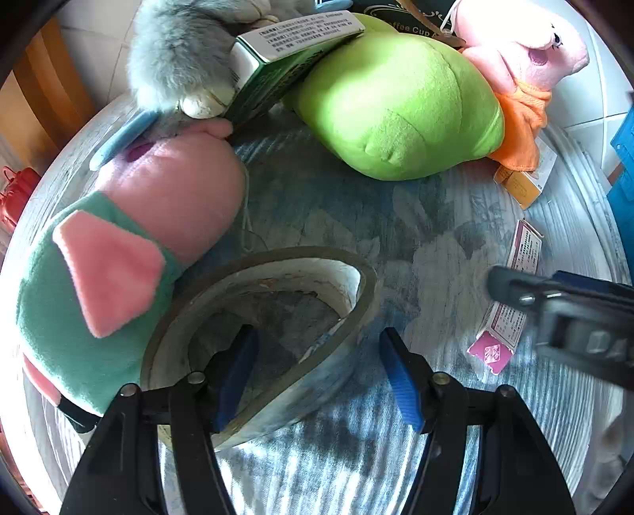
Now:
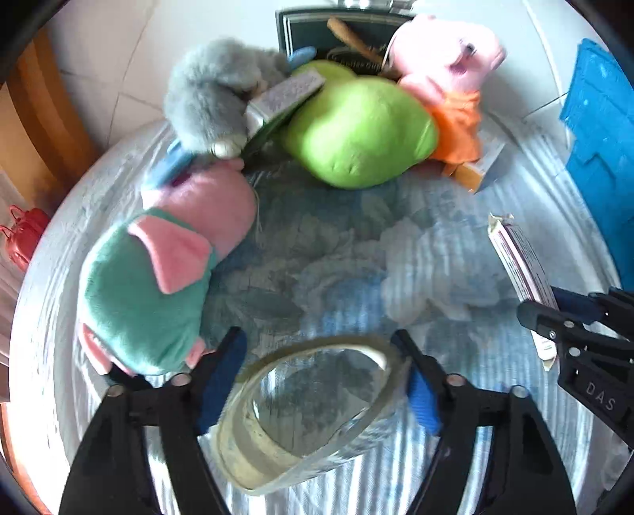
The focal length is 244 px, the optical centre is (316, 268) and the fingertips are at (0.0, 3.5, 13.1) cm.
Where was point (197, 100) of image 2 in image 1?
[159, 33]
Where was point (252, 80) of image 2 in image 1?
[253, 9]
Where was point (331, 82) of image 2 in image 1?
[370, 33]
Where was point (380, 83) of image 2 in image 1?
[442, 46]
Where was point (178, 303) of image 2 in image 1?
[118, 343]
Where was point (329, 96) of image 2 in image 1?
[368, 47]
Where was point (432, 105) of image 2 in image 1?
[499, 90]
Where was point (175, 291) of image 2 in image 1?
[108, 334]
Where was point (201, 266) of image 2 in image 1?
[148, 290]
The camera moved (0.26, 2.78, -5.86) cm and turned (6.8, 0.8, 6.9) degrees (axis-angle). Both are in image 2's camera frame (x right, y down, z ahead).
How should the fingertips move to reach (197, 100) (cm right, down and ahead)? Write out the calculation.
Match in image 1: (159, 33)
Lens distortion: too large to triangulate
Depth by eye ~ 11.6 cm
Right of the camera ~ -7.7 cm
Down from the camera ~ -10.9 cm
From the fingertips = (right, down, depth) - fingertips = (-7.7, -10.9, 11.6) - (0.0, 3.5, 13.1) = (-7.7, -14.4, -1.5) cm
Is that point where the fingertips would close? no
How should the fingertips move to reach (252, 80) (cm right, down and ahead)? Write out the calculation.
Match in image 1: (253, 9)
Lens distortion: too large to triangulate
Depth by eye ~ 13.0 cm
Right of the camera ~ -4.5 cm
Down from the camera ~ -13.3 cm
From the fingertips = (right, down, depth) - fingertips = (-4.5, -13.3, 13.0) - (0.0, 3.5, 13.1) = (-4.5, -16.8, -0.1) cm
Is that point where the fingertips would close? no
